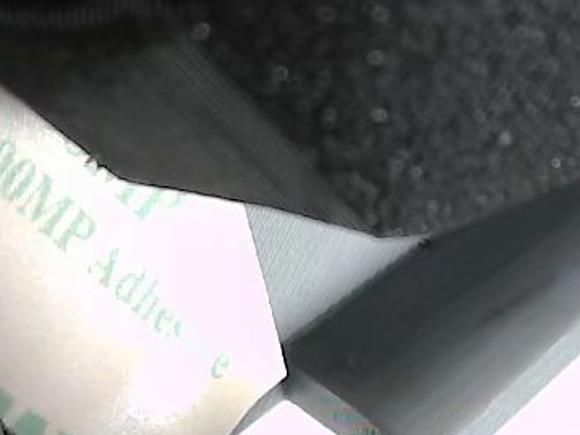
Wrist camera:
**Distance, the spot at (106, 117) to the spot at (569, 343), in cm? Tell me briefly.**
It's about 7.6 cm.

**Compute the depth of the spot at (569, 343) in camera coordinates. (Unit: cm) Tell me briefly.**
I'd estimate 12.5 cm.

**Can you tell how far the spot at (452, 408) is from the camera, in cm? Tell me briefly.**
About 11.6 cm from the camera.

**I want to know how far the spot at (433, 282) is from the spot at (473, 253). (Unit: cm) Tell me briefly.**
My estimate is 0.7 cm.

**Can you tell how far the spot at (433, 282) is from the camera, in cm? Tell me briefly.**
12.9 cm or so.

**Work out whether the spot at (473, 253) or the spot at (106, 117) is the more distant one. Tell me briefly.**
The spot at (473, 253) sits farther back.

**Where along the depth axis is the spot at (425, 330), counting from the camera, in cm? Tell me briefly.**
Looks like 12.3 cm.

